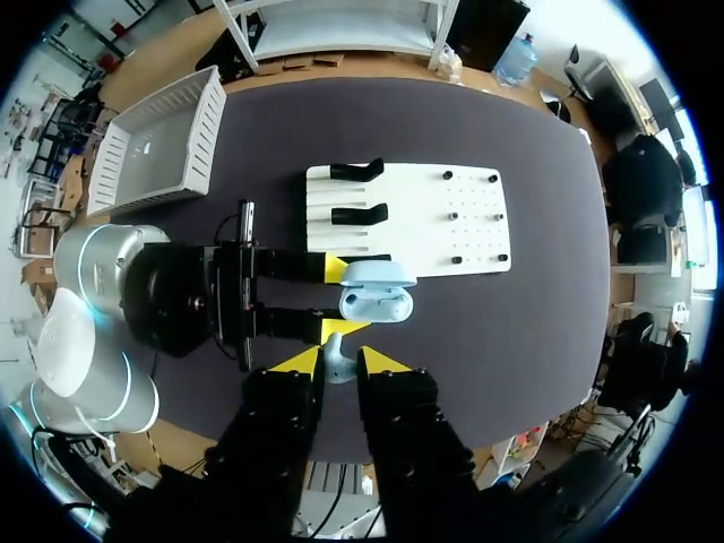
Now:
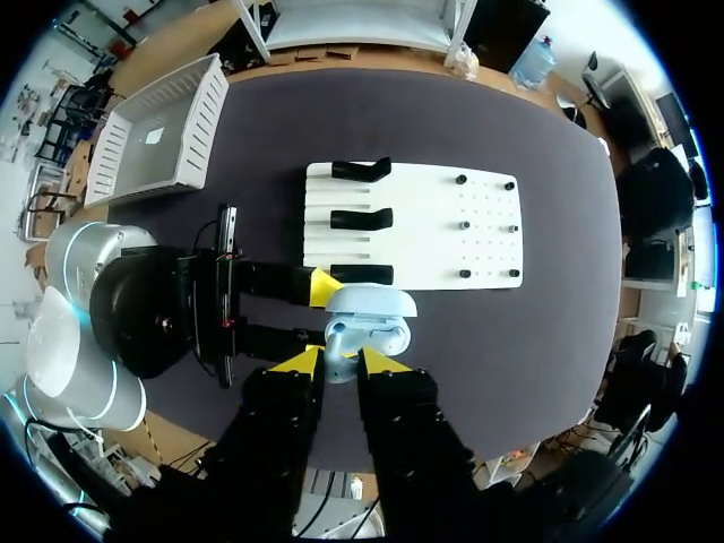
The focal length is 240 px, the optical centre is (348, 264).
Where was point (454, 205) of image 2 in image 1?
[442, 198]
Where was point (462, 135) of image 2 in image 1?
[446, 135]
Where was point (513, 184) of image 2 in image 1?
[496, 177]
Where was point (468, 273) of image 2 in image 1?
[460, 259]
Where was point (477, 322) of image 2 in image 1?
[472, 306]
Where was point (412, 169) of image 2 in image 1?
[403, 168]
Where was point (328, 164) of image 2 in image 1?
[326, 167]
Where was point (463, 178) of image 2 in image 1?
[449, 173]
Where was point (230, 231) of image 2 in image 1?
[249, 223]
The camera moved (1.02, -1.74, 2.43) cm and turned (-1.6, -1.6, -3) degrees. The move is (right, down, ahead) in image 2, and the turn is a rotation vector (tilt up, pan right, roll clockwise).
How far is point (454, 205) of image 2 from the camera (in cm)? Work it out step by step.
Match in image 1: (442, 198)
Lens distortion: too large to triangulate
Estimated depth: about 27.6 cm
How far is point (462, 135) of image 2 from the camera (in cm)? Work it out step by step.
Match in image 1: (446, 135)
Lens distortion: too large to triangulate
Estimated depth: about 28.1 cm
